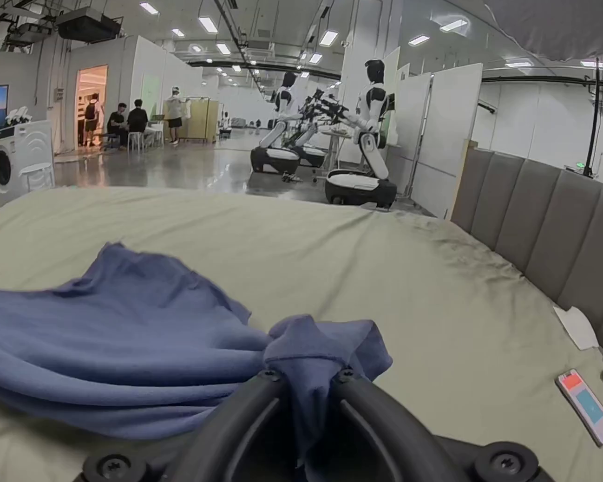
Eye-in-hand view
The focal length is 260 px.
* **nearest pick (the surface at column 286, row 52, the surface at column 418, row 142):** The surface at column 418, row 142.
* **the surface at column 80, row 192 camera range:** 0.82 m.
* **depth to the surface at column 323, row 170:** 4.69 m.
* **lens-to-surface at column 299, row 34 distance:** 6.65 m.
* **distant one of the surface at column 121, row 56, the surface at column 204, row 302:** The surface at column 121, row 56.
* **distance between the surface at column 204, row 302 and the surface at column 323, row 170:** 4.59 m.
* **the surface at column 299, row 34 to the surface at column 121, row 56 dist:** 5.23 m.
